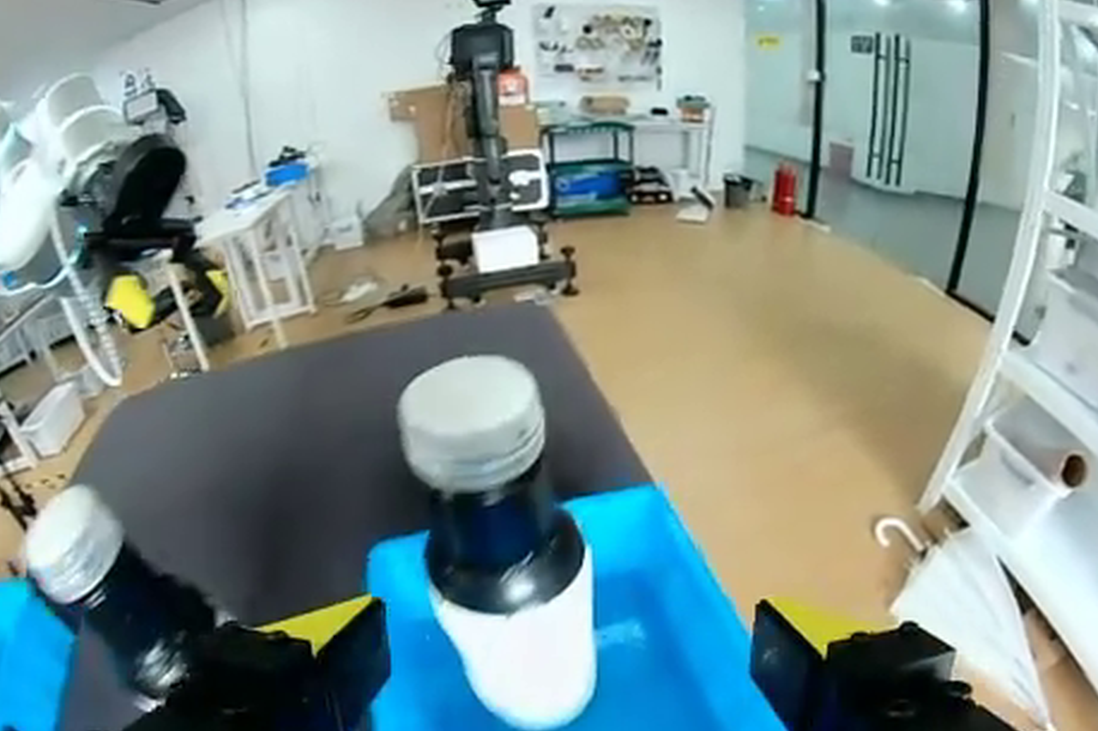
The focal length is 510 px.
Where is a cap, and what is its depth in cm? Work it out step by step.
Pixel: (468, 418)
Edge pixels: (399, 425), (543, 425)
Apparent size = 543 − 399 = 144 px
Physical size ≈ 4.0 cm
Depth = focal length × physical size ÷ apparent size = 510 × 4.0 ÷ 144 = 14.2 cm
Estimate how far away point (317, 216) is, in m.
3.27
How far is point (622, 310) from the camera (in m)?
2.33
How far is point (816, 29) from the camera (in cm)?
282.2
